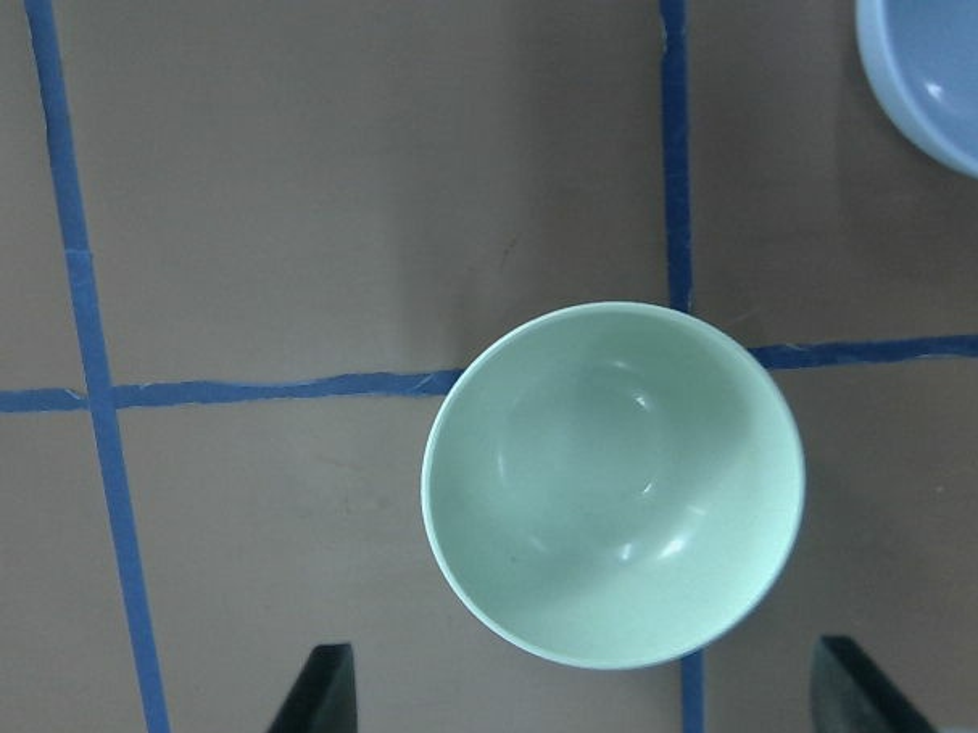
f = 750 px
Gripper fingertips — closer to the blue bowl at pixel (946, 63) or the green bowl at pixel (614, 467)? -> the green bowl
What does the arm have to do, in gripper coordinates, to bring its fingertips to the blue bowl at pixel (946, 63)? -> right by 147 mm, then up by 165 mm, then forward by 140 mm
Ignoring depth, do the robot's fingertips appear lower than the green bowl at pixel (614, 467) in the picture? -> yes
